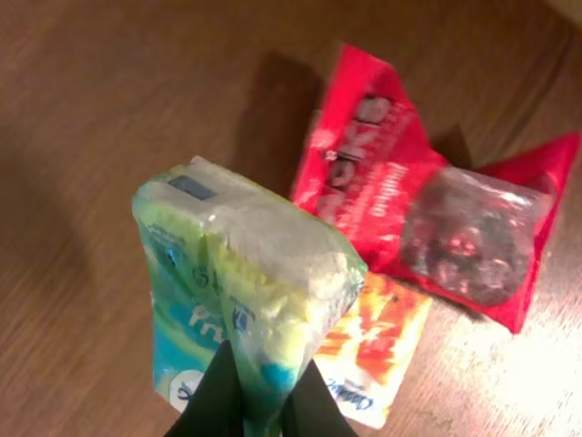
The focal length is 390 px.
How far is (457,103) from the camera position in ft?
0.858

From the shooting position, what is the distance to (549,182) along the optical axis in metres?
0.207

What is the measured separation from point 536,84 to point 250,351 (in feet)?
0.933

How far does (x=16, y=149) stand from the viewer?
21.6 centimetres

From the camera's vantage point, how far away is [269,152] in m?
0.239

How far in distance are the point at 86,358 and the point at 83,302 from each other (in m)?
0.031

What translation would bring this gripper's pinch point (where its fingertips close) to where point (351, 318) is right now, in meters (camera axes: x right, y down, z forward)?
(0.039, 0.019, 0.119)

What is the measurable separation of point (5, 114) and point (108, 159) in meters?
0.066

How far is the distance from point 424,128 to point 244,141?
0.378 ft

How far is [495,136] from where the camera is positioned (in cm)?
26.4

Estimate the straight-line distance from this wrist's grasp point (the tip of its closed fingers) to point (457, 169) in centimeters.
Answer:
15.1

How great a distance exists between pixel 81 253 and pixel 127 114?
0.086m

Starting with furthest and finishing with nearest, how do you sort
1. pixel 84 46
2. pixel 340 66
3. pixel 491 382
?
pixel 491 382
pixel 84 46
pixel 340 66

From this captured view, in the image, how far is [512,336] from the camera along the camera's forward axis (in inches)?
9.99

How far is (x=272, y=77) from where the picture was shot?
0.799ft

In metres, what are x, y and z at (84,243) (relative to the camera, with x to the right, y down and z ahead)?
(-0.120, 0.014, 0.218)

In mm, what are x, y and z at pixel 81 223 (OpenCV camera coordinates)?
(-121, 3, 219)

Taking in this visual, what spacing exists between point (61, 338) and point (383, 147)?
0.205 metres

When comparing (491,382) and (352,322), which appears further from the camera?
(491,382)

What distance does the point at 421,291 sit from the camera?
0.727ft

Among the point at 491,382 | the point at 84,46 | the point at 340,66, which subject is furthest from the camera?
the point at 491,382

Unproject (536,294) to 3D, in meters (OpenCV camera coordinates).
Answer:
(0.154, 0.048, 0.258)

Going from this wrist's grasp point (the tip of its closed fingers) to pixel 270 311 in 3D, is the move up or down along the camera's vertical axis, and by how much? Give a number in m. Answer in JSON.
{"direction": "up", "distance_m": 0.017}

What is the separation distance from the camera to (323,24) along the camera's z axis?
0.252 meters

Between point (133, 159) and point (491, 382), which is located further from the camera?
point (491, 382)

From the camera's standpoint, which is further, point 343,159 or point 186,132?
point 186,132

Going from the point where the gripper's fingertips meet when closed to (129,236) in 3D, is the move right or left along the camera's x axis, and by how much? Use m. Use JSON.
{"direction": "left", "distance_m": 0.087}
